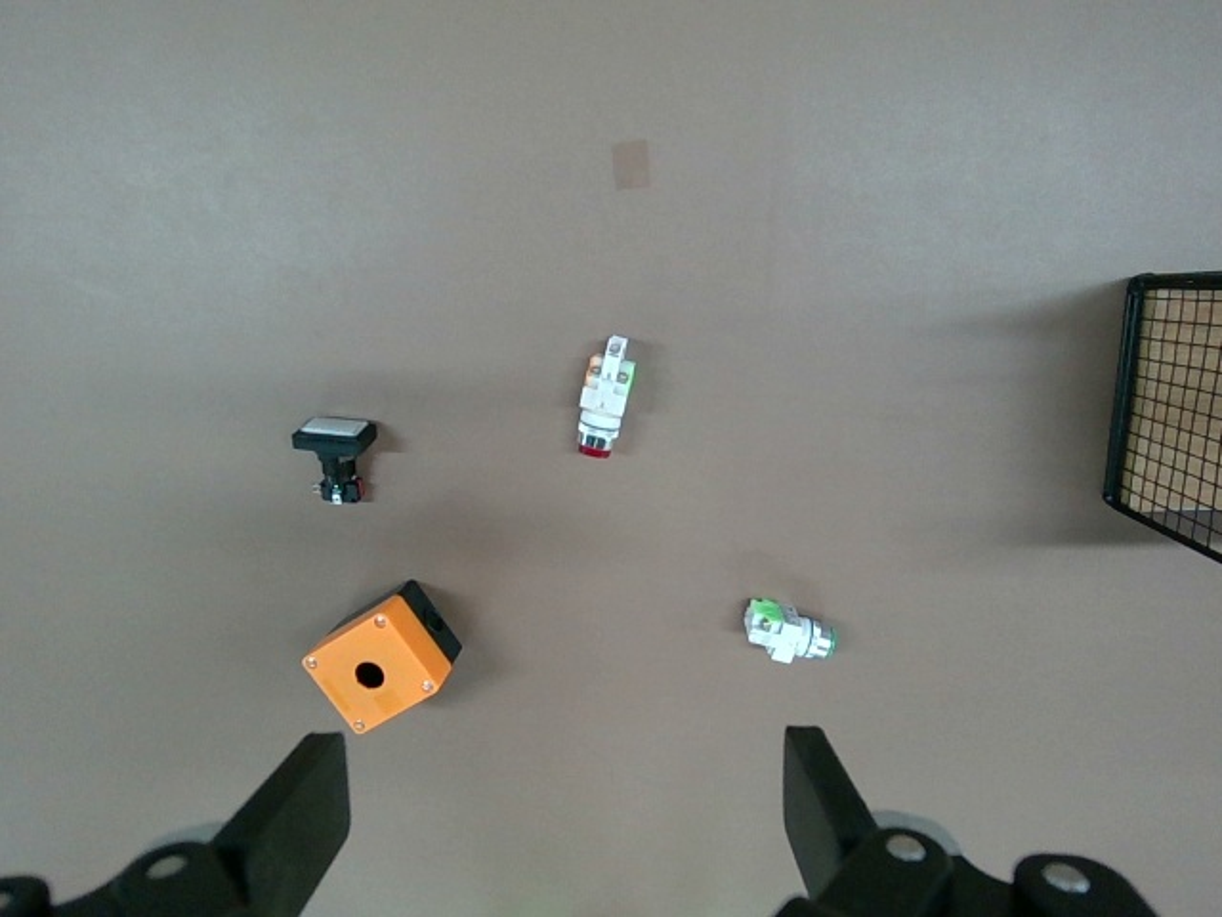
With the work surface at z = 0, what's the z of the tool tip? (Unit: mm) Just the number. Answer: 378
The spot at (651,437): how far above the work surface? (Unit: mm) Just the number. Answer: 0
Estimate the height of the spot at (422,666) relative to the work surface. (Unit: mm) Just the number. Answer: 60
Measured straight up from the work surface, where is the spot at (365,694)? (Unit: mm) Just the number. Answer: 62
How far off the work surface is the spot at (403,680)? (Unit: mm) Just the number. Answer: 62
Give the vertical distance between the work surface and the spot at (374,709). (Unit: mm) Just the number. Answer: 62
